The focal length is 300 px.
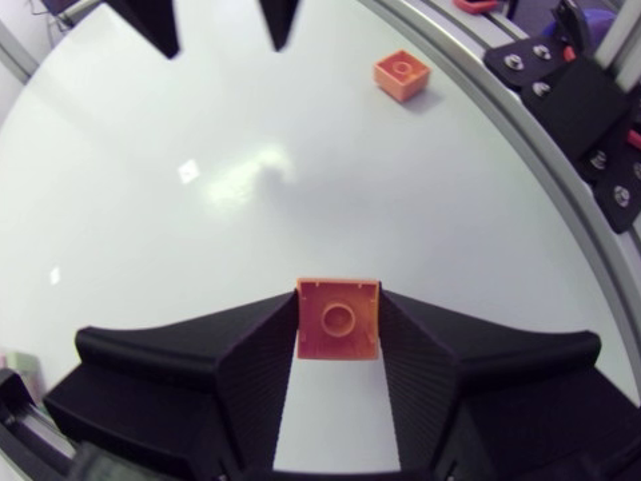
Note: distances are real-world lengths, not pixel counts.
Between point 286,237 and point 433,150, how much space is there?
0.118m

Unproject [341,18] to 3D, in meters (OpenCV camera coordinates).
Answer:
(0.018, -0.226, 0.249)

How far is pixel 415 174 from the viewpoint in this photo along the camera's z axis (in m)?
0.193

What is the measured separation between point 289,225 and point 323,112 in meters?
0.092

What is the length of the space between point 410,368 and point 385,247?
0.121 meters

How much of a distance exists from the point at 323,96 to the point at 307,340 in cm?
18.8

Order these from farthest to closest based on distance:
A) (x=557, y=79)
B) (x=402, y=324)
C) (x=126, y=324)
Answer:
(x=126, y=324)
(x=557, y=79)
(x=402, y=324)

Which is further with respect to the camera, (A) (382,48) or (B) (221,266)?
(A) (382,48)

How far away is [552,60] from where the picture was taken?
15.2 centimetres

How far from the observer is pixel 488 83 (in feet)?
0.562

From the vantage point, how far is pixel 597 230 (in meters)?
0.135

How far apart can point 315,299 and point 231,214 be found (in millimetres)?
119

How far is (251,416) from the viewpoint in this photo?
5.8 cm

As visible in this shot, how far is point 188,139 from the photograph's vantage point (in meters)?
0.232

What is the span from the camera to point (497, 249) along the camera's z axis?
172 mm

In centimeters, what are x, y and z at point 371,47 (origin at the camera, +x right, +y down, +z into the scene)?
(4.5, -17.3, 23.0)

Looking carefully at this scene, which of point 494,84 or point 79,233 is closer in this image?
point 494,84

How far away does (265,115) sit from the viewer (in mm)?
225

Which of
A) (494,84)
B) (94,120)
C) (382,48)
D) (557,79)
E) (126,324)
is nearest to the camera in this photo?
(557,79)

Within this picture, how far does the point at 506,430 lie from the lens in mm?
32

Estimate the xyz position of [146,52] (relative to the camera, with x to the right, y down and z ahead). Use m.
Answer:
(-0.236, -0.240, 0.294)

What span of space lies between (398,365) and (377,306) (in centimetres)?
3.1

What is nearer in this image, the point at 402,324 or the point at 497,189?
the point at 402,324
